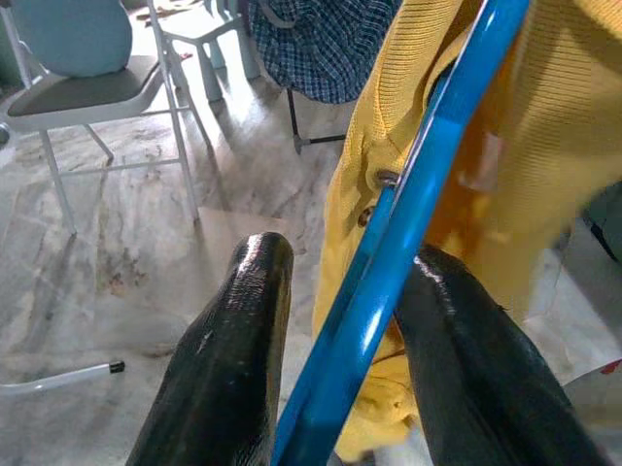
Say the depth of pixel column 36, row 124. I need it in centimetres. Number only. 98
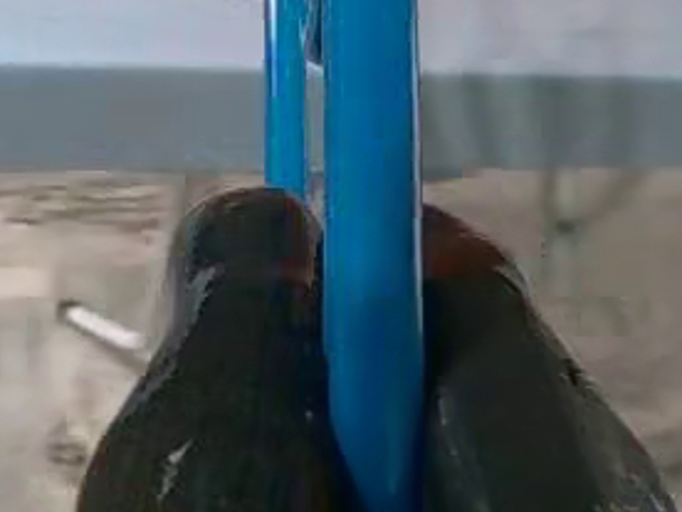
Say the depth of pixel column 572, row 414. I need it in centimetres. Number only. 6
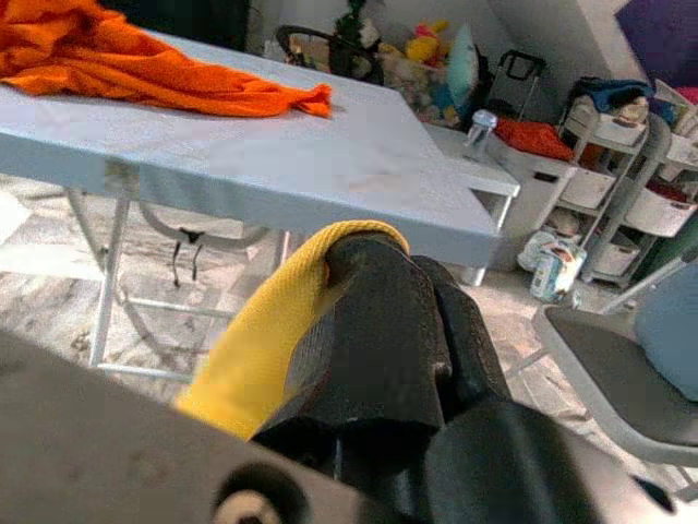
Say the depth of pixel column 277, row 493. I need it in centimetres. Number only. 5
